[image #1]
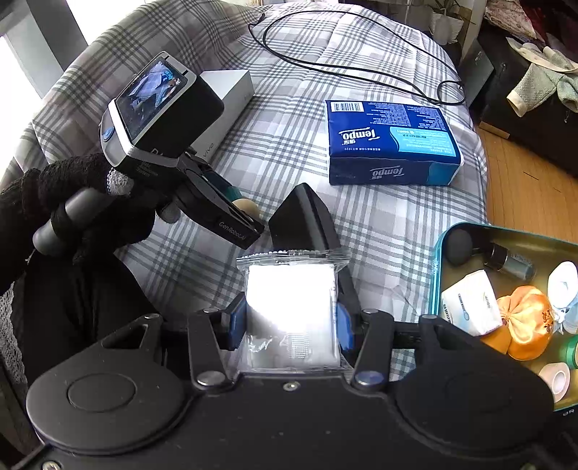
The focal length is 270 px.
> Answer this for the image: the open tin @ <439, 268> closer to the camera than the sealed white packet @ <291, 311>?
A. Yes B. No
B. No
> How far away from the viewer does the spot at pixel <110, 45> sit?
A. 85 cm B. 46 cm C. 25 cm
C. 25 cm
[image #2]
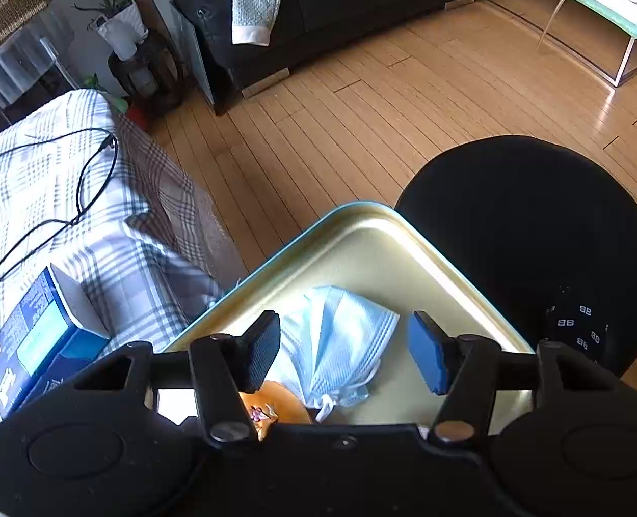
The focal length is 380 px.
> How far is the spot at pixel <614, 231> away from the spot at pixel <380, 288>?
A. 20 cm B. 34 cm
B. 34 cm
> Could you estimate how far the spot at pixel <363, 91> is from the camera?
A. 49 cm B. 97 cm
B. 97 cm
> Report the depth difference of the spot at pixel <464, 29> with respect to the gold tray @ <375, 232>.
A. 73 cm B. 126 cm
A. 73 cm
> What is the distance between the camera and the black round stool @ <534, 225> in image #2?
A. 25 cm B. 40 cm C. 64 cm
B. 40 cm
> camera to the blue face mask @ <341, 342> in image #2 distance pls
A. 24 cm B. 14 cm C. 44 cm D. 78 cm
A. 24 cm
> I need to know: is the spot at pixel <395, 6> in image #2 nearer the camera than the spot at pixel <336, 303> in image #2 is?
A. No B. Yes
A. No
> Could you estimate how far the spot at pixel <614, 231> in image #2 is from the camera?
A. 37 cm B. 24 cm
A. 37 cm
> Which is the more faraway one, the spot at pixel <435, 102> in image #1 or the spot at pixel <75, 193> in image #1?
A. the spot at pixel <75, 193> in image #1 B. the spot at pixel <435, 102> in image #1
B. the spot at pixel <435, 102> in image #1
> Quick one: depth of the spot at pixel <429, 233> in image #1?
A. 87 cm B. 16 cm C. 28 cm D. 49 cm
C. 28 cm
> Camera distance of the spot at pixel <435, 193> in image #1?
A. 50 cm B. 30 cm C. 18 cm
B. 30 cm
